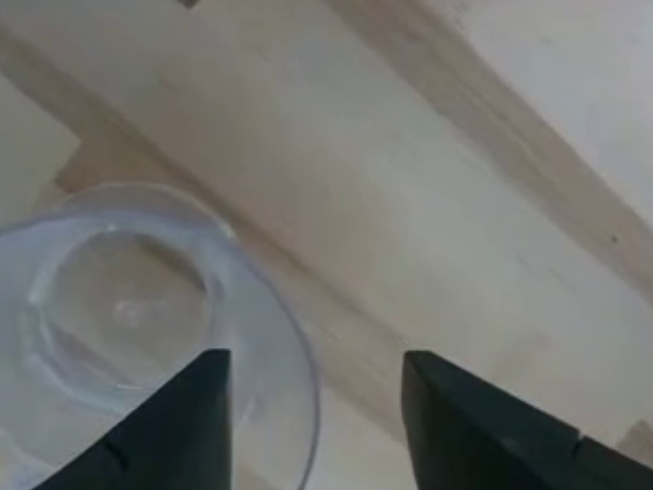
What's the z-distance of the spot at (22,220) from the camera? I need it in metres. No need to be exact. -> 0.18 metres
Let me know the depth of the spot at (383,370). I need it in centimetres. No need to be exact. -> 20 centimetres
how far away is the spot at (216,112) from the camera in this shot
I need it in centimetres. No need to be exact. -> 18 centimetres
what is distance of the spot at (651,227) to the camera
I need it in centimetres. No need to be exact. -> 21 centimetres
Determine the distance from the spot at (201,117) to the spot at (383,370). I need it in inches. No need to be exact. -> 3 inches
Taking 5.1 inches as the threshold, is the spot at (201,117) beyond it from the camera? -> Yep
